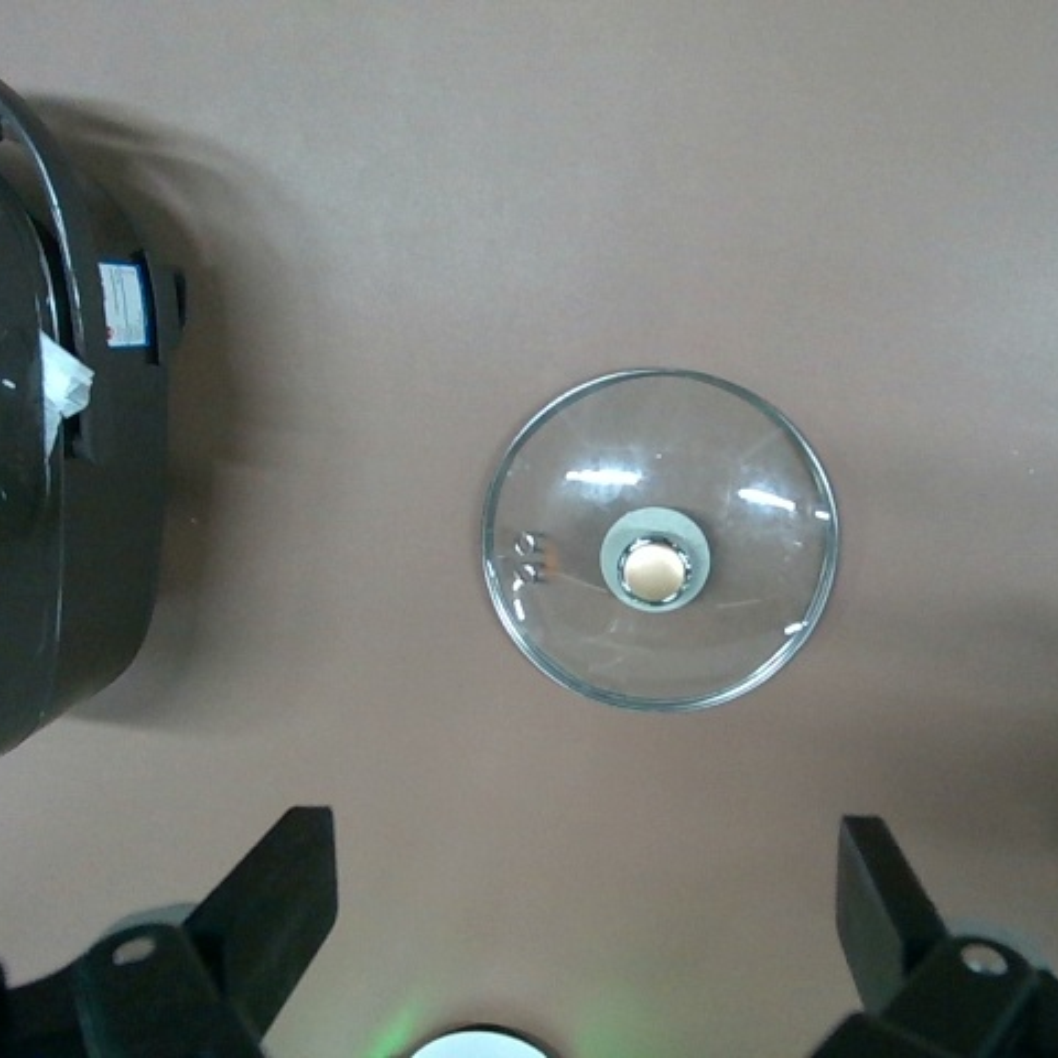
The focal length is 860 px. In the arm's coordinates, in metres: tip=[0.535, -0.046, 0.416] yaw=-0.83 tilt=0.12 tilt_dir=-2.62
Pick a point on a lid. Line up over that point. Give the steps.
Lid: at (657, 463)
Going straight down, the gripper lands at: (642, 508)
Error right in the picture ≈ 0.010 m
Error up in the picture ≈ 0.025 m
Picture right, in the arm's axes = (cos(yaw), sin(yaw)) = (cos(-0.83), sin(-0.83)) = (0.675, -0.738)
Picture up, in the arm's axes = (-sin(yaw), cos(yaw)) = (0.738, 0.675)
Move = error right * picture right + error up * picture up = 0.010 * (0.675, -0.738) + 0.025 * (0.738, 0.675) = (0.025, 0.009) m
Goal = tip + move = (0.535, -0.046) + (0.025, 0.009) = (0.560, -0.037) m
Distance to move = sqrt(0.025^2 + 0.009^2) = 0.027 m
Lined up to begin with (within 0.02 m)? 0.027 >= 0.02, so no
